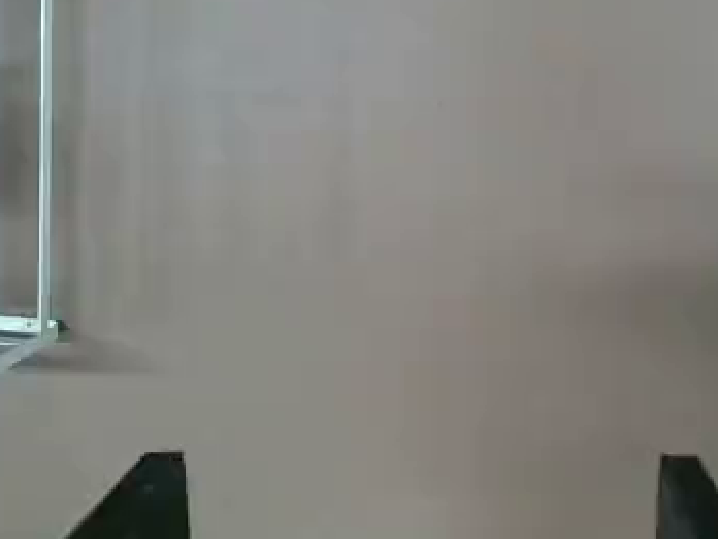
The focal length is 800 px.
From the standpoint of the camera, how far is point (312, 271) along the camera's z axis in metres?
0.660

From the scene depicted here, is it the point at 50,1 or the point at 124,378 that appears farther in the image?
the point at 124,378

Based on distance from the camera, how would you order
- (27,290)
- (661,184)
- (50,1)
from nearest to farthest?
(661,184) < (50,1) < (27,290)

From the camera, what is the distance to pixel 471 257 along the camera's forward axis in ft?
2.092

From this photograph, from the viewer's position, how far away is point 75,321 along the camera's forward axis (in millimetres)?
700

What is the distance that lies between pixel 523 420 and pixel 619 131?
248mm

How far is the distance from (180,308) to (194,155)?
12.6cm

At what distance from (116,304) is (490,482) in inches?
13.42

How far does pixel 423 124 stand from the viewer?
0.622 meters

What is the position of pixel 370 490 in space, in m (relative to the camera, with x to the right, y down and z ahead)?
(0.012, 0.184, 0.691)

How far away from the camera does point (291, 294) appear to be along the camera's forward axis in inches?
26.25

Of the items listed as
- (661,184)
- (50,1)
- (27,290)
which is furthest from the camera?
(27,290)

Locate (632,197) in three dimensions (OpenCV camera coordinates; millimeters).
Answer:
(215, -56, 608)

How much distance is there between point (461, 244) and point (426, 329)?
75 millimetres

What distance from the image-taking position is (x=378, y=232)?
645 millimetres

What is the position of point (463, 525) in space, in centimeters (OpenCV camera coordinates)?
(8.9, 21.5, 68.5)

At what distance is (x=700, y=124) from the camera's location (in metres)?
0.588

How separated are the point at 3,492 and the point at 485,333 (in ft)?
1.427

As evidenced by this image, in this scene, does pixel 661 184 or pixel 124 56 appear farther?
pixel 124 56

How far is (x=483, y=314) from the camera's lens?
25.41 inches

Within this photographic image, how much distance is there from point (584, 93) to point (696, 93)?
3.41 inches

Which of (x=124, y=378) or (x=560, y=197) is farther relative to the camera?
(x=124, y=378)

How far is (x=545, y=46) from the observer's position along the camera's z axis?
1.953 ft
